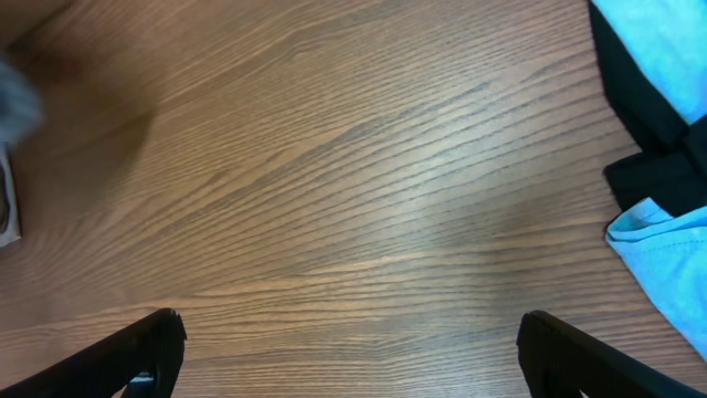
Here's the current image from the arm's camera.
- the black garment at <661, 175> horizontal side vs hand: right
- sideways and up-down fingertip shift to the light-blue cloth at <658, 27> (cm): 20.0 to the right, then 7.6 up
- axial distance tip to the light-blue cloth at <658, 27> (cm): 18.7
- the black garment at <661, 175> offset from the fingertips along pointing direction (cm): 13.7
